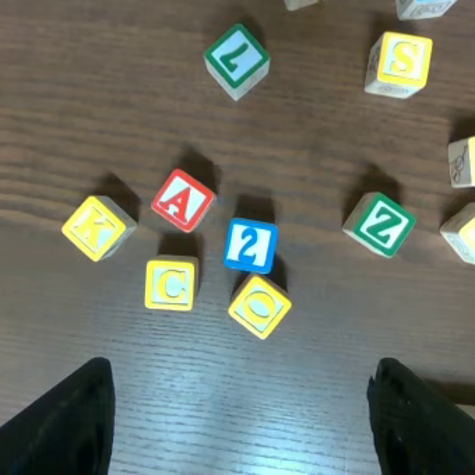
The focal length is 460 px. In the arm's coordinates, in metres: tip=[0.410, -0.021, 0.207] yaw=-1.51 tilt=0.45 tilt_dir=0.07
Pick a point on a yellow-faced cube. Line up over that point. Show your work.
Yellow-faced cube: pixel (260, 305)
Spot straight below the gripper: (236, 271)
Error right in the picture ≈ 0.015 m
Error up in the picture ≈ -0.018 m
Picture right, in the arm's axes = (cos(yaw), sin(yaw)) = (cos(-1.51), sin(-1.51)) = (0.061, -0.998)
Picture up, in the arm's axes = (-sin(yaw), cos(yaw)) = (0.998, 0.061)
Move = error right × picture right + error up × picture up = 0.015 × (0.061, -0.998) + (-0.018) × (0.998, 0.061) = (-0.017, -0.016) m
Target = tip + move = (0.410, -0.021) + (-0.017, -0.016) = (0.393, -0.037) m
Length of the move = √((-0.017)² + (-0.016)²) = 0.023 m
Lined up before the move (within 0.02 m)? 0.023 ≥ 0.02, so no
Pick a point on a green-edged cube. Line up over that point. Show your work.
Green-edged cube: pixel (379, 224)
Spot straight below the gripper: (236, 271)
Error right in the picture ≈ 0.086 m
Error up in the picture ≈ 0.033 m
Picture right, in the arm's axes = (cos(yaw), sin(yaw)) = (cos(-1.51), sin(-1.51)) = (0.061, -0.998)
Picture up, in the arm's axes = (-sin(yaw), cos(yaw)) = (0.998, 0.061)
Move = error right × picture right + error up × picture up = 0.086 × (0.061, -0.998) + 0.033 × (0.998, 0.061) = (0.038, -0.084) m
Target = tip + move = (0.410, -0.021) + (0.038, -0.084) = (0.448, -0.105) m
Length of the move = √(0.038² + (-0.084)²) = 0.092 m
Lined up before the move (within 0.02 m)? 0.092 ≥ 0.02, so no
